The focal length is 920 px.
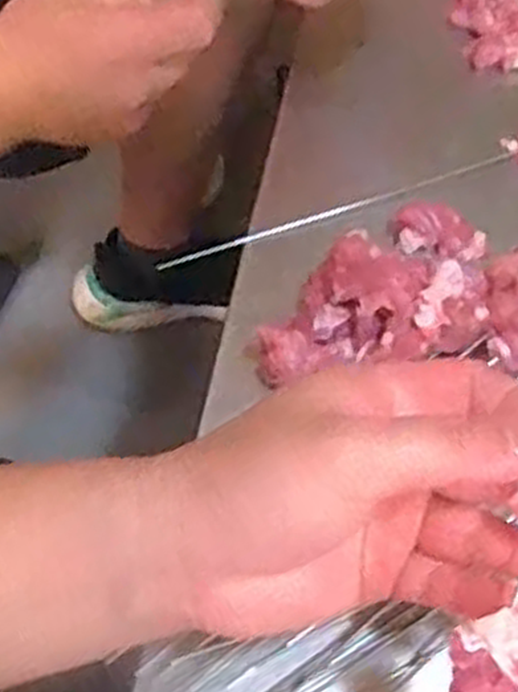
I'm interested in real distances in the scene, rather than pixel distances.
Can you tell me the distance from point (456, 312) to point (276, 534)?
0.18m

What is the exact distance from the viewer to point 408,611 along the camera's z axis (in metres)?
0.36

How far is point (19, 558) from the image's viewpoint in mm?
296

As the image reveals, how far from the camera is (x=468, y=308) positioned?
0.42 meters

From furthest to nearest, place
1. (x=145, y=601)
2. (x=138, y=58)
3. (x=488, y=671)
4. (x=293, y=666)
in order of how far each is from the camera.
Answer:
(x=138, y=58), (x=293, y=666), (x=145, y=601), (x=488, y=671)

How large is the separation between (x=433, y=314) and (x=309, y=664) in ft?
0.54

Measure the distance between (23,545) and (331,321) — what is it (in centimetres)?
18.7

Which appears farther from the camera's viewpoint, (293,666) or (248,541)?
(293,666)

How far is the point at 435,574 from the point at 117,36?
0.32 meters

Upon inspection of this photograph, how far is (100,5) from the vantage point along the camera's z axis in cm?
48.3

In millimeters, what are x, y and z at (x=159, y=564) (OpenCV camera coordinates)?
(-32, 70, 289)

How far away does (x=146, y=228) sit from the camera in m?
1.04

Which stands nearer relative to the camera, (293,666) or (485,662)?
(485,662)

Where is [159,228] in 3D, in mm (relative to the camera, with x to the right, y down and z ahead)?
(-108, -125, 1030)

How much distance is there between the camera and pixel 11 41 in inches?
19.04

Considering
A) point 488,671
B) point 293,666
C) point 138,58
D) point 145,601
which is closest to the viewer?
point 488,671

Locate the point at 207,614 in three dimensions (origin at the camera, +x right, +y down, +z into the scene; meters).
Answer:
(-0.018, 0.092, 0.307)

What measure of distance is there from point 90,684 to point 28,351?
0.67 m

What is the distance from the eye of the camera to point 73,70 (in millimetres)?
489

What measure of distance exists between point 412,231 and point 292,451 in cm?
21.7

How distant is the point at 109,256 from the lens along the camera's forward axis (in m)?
1.06

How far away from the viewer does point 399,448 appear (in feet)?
0.91
